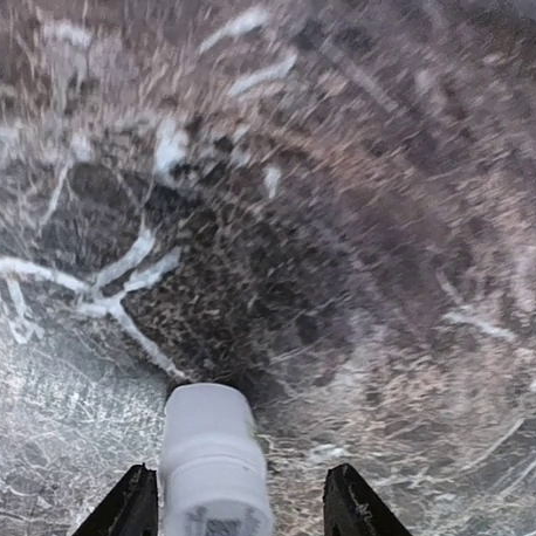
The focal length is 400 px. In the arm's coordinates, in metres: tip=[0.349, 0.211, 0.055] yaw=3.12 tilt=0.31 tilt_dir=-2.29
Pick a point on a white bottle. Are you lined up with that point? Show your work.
White bottle: pixel (218, 520)
Where the gripper would land: (240, 485)
Offset right in the image ≈ -0.008 m
Offset up in the image ≈ 0.004 m
Image right, in the arm's axes = (cos(yaw), sin(yaw)) = (cos(3.12), sin(3.12)) = (-1.000, 0.022)
Image up, in the arm's axes = (-sin(yaw), cos(yaw)) = (-0.022, -1.000)
Move = offset right × image right + offset up × image up = -0.008 × (-1.000, 0.022) + 0.004 × (-0.022, -1.000) = (0.008, -0.004) m
New position = tip + move = (0.349, 0.211) + (0.008, -0.004) = (0.357, 0.207) m
Length of the move = √(0.008² + (-0.004)²) = 0.009 m
Lined up (within 0.02 m)? 0.009 < 0.02, so yes
